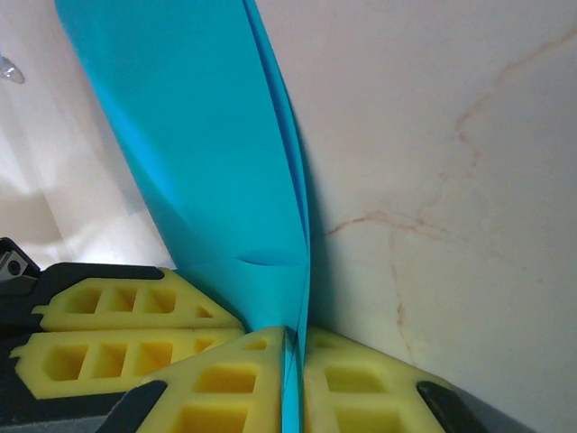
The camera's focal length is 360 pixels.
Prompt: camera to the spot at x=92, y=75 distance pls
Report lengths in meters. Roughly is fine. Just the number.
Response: 0.14

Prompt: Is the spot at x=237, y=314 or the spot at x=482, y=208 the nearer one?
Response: spot at x=482, y=208

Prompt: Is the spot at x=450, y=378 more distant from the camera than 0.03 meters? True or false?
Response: true

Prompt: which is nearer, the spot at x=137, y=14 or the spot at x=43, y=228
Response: spot at x=137, y=14

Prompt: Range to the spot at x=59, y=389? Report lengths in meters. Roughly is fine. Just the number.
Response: 0.09

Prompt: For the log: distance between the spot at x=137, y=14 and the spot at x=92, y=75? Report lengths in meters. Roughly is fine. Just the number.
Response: 0.06

